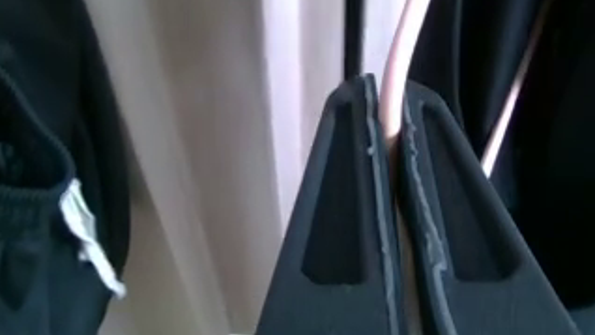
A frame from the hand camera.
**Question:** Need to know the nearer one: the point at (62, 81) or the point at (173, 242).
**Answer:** The point at (62, 81).

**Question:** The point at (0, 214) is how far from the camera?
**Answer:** Approximately 29.9 cm.

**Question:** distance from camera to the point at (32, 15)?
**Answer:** Approximately 41.3 cm.

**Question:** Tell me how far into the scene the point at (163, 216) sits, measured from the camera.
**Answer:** Approximately 87.5 cm.

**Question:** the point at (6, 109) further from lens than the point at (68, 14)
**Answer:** No.

